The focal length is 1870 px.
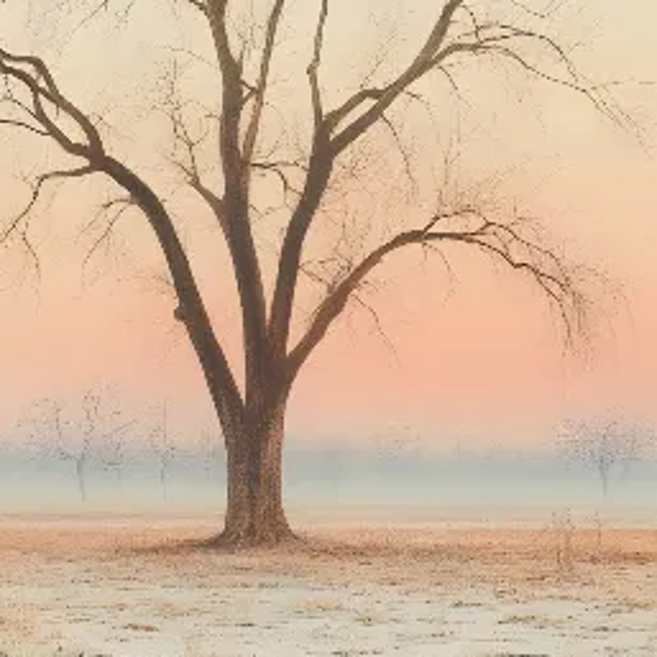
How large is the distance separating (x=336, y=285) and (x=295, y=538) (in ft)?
16.5

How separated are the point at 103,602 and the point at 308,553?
1044cm

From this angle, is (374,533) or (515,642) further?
(374,533)

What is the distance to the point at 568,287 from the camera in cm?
3561

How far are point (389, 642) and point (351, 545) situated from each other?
1799cm

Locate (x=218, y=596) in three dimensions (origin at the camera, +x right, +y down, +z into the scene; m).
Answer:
(-1.45, 3.52, 24.64)

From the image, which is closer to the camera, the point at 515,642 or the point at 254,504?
the point at 515,642

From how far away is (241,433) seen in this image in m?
35.6

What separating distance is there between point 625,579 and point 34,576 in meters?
8.98

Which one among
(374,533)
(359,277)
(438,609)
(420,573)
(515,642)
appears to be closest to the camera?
(515,642)

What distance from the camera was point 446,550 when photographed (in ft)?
122

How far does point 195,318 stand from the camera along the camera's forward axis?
35.4 meters

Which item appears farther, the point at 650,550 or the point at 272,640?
the point at 650,550

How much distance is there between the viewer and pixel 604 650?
723 inches

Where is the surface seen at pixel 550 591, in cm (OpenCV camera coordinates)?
(300, 357, 2571)

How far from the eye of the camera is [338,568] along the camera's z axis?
3025 cm

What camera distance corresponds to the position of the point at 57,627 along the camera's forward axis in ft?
66.1

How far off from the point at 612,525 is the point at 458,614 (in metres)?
46.7

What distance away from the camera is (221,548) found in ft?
116

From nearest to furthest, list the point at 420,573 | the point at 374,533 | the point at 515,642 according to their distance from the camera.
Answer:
the point at 515,642, the point at 420,573, the point at 374,533

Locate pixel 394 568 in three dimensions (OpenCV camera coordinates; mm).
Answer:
(1063, 3876, 30471)

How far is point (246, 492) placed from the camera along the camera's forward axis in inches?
1401

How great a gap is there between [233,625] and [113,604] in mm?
2935
